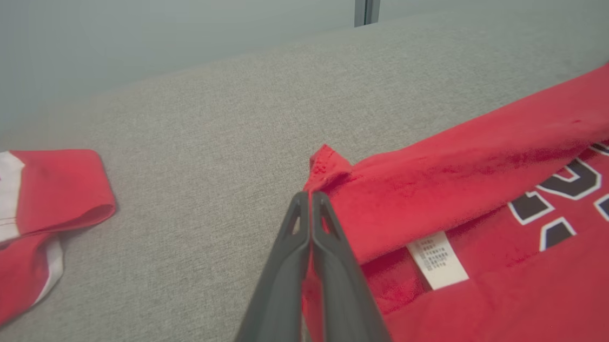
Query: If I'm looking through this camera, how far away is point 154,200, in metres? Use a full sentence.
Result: Point 154,200 has a depth from the camera of 0.195 m.
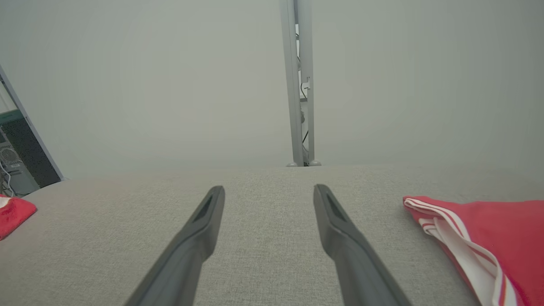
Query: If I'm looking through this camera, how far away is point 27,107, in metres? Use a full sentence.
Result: Point 27,107 has a depth from the camera of 0.755 m.
